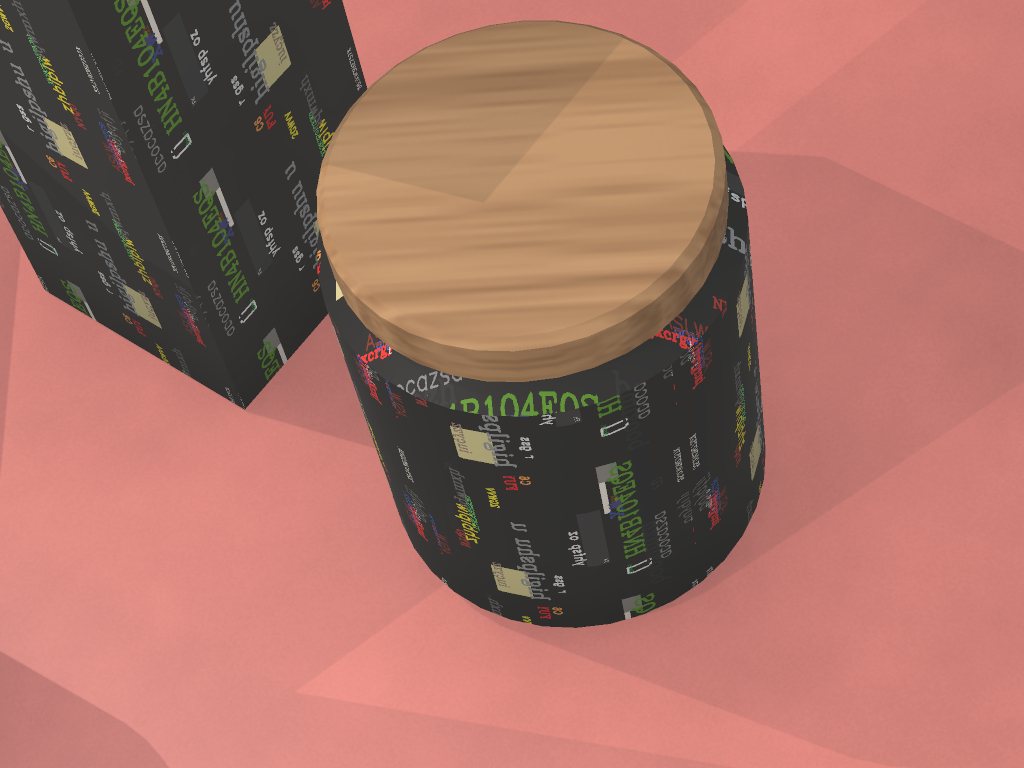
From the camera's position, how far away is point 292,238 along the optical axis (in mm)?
565

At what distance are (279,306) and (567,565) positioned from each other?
112 mm

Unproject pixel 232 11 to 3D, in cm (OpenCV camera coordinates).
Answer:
(-6.0, -8.0, 50.2)

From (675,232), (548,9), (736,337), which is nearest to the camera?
(675,232)

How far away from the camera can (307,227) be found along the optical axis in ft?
1.864

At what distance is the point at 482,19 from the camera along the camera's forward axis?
64.3cm

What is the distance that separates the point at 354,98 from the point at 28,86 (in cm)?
8.6

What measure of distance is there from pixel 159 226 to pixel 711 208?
0.136 meters

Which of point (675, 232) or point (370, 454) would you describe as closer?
point (675, 232)

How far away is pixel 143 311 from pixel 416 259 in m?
0.140

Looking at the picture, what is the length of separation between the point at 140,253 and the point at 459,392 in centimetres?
11.8

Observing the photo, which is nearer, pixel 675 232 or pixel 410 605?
pixel 675 232

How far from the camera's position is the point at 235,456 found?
578 millimetres

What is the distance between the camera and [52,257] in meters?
0.586

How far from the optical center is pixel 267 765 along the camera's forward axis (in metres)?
0.532

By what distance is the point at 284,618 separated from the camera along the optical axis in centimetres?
55.2

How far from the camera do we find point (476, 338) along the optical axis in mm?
443

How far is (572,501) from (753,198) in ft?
0.472

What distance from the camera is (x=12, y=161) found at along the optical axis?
549 mm

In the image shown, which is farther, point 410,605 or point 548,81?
point 410,605

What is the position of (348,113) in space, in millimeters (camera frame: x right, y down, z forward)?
(-33, -55, 478)

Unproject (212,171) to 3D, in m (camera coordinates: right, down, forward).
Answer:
(-0.067, -0.048, 0.523)

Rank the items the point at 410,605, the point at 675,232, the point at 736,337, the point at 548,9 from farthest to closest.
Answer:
the point at 548,9, the point at 410,605, the point at 736,337, the point at 675,232
